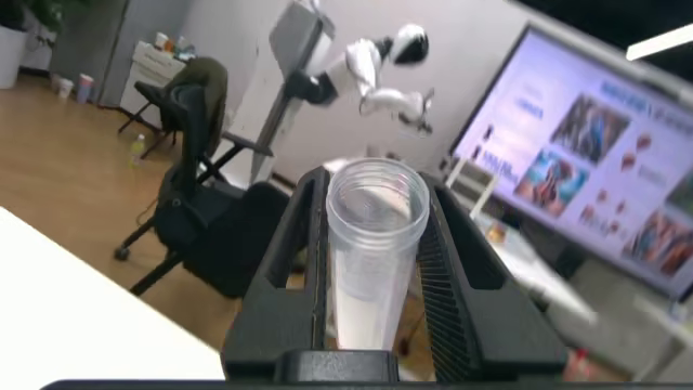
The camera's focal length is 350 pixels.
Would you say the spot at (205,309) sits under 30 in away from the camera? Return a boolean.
false
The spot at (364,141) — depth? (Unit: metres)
Depth: 3.058 m.
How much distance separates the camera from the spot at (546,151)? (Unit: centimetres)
The depth is 247.4 cm.
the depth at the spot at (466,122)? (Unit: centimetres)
Depth: 259.0 cm.
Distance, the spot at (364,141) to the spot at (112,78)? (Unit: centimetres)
Somewhere around 210.9 cm.
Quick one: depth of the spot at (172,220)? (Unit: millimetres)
Roughly 968 mm.
